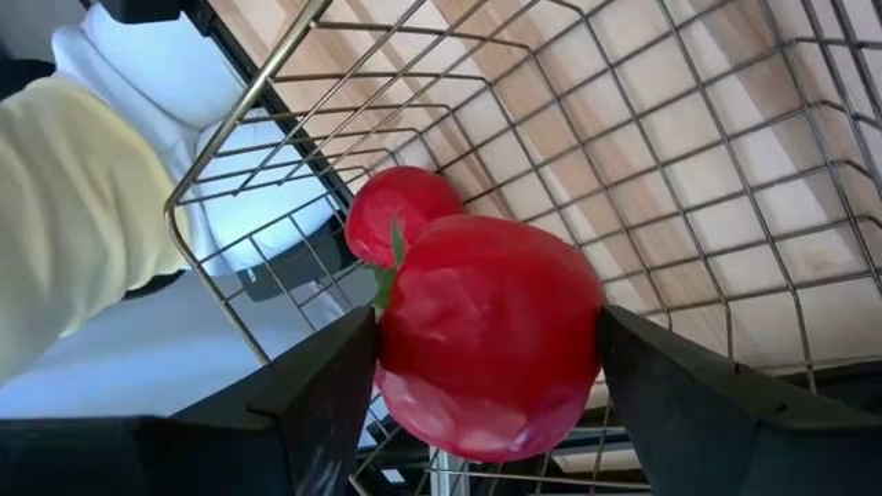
The red tomato is roughly 0.051 metres across.
Measured from the camera, the red tomato is 0.097 metres away.
